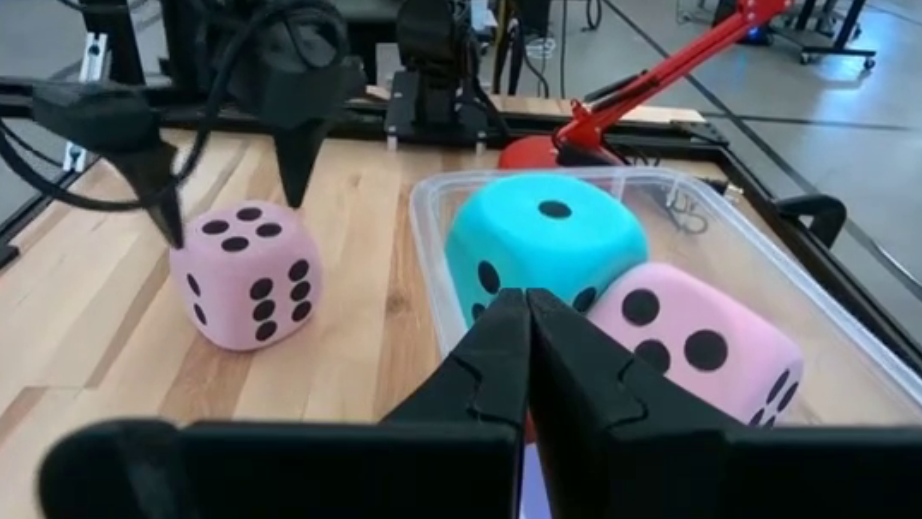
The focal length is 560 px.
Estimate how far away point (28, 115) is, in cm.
64.9
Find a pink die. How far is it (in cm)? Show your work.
Position in the image: (244, 269)
Endpoints: (183, 297), (318, 252)
Span in pixels = √((318 − 183)² + (297 − 252)²) = 142 px
True span ≈ 9.2 cm
Distance = focal length × true span ÷ span in pixels = 560 × 9.2 ÷ 142 = 36.3 cm
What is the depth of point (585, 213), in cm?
28.0
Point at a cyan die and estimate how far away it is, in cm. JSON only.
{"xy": [545, 235], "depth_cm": 26.3}
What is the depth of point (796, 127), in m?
3.103
